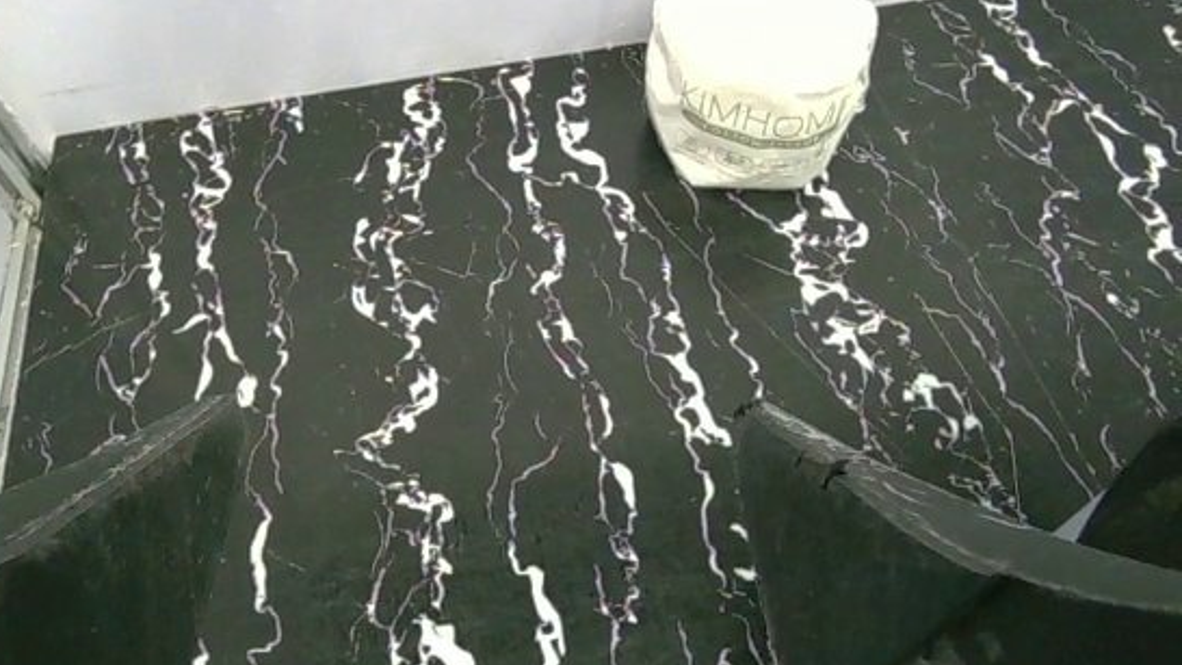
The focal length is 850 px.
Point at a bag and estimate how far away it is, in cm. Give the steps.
Location: (760, 44)
Edge pixels: (648, 62), (867, 77)
Apparent size = √((867 − 648)² + (77 − 62)²) = 220 px
Actual size ≈ 13.2 cm
Distance from the camera = focal length × actual size ÷ apparent size = 850 × 13.2 ÷ 220 = 51.0 cm
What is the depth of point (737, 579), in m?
0.425
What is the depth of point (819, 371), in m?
0.485
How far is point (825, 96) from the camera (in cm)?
48.6
